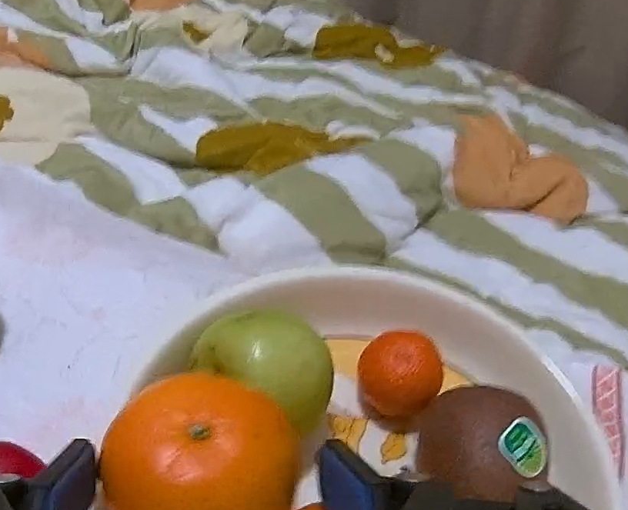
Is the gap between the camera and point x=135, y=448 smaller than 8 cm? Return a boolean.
False
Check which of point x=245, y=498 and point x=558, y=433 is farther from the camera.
Point x=558, y=433
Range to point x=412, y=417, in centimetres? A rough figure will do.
24 cm
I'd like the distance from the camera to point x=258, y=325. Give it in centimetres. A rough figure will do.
20 cm
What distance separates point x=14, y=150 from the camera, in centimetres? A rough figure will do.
66 cm
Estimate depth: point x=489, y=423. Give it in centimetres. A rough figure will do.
19 cm
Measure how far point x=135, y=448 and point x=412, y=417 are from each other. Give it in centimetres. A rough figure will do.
14 cm
